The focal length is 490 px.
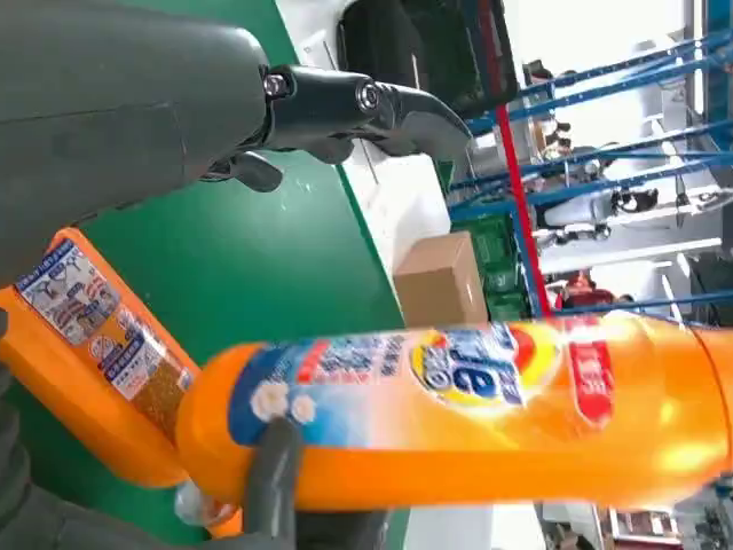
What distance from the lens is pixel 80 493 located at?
307 millimetres

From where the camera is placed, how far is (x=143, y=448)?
0.970ft

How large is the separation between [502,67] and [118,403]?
153.0 centimetres

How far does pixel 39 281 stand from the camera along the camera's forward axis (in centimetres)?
25.9

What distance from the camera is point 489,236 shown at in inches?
102.27

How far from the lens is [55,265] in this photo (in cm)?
26.8

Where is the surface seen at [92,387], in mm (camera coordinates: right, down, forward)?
(-157, 65, 273)

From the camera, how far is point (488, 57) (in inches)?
59.21

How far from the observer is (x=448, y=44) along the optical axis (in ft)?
4.910

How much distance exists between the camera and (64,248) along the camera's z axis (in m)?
0.275

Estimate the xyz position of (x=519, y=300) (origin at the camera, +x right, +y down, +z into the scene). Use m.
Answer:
(0.852, 0.145, 2.764)

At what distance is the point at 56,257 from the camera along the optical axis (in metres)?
0.270

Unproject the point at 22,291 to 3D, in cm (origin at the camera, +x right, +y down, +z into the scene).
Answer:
(-18.3, 0.9, 25.2)
